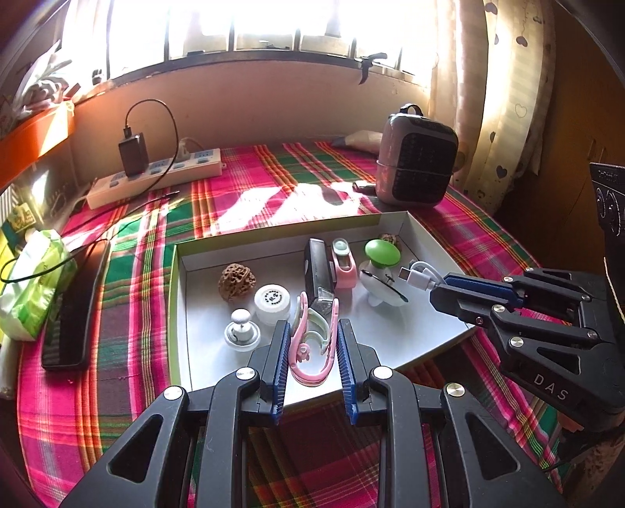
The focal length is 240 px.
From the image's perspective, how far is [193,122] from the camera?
1.300ft

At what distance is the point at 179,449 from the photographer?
46mm

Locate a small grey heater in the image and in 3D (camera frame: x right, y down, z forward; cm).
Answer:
(416, 167), at (13.6, -12.8, 27.6)

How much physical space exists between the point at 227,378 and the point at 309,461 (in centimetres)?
9.5

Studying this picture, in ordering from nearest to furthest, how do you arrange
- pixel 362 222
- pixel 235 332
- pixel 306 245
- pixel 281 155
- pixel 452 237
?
pixel 235 332, pixel 306 245, pixel 362 222, pixel 452 237, pixel 281 155

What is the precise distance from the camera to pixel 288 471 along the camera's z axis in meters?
0.108

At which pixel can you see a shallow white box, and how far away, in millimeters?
(178, 296), 166 millimeters

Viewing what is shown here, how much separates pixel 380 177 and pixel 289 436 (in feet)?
1.007

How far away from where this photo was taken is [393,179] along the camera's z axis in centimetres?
28.9

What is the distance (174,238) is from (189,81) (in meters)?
0.368

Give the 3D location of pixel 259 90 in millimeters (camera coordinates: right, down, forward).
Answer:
(-111, -372, 403)

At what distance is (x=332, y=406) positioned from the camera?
14.1 cm

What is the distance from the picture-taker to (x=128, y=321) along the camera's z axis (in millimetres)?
163

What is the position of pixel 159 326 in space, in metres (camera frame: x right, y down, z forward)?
(-0.127, 0.050, 0.166)

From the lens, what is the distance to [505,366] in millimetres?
76

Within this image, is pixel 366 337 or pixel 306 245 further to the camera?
pixel 306 245

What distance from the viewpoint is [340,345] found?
0.102 m

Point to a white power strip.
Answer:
(153, 175)

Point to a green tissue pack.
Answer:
(31, 285)

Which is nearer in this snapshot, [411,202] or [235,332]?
[235,332]

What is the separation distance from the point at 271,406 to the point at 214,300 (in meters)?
0.139

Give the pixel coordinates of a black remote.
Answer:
[74,305]
